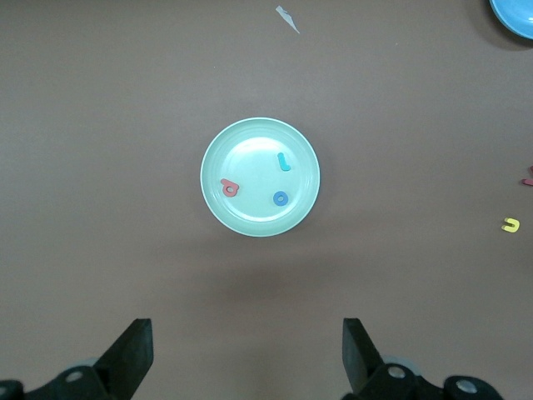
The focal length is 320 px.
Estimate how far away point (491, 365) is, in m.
0.608
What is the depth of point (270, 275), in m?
0.581
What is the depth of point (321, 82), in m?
0.536
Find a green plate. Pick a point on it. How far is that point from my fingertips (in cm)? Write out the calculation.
Where the fingertips would meet: at (248, 325), depth ≈ 16.4 cm
Green plate: at (260, 174), depth ≈ 55.2 cm
Ahead = object depth - fingertip depth = 55.2 - 16.4 = 38.8 cm
Right of the fingertips ≈ -0.5 cm
Down from the fingertips ≈ -11.2 cm
Distance = sqrt(ahead^2 + right^2 + down^2) = sqrt(38.8^2 + (-0.5)^2 + (-11.2)^2) = 40.4 cm
